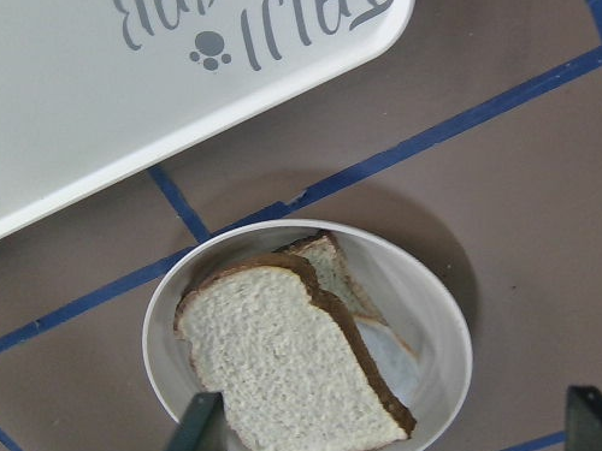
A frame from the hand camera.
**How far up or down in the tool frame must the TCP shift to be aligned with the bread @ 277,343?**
4.1 cm down

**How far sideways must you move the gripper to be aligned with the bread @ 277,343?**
5.4 cm to the left

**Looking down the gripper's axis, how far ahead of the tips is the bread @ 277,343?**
15.5 cm

